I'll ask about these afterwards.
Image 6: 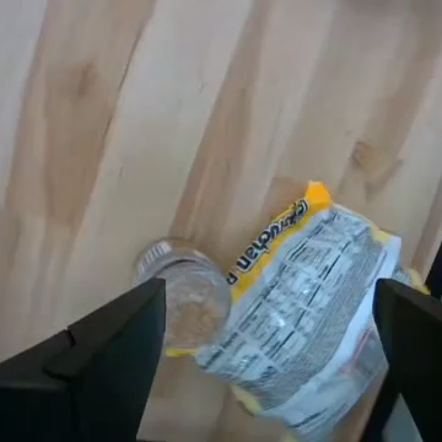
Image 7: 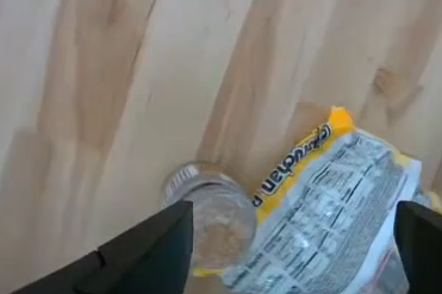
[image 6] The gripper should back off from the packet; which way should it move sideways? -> left
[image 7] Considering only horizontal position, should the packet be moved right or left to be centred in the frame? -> left
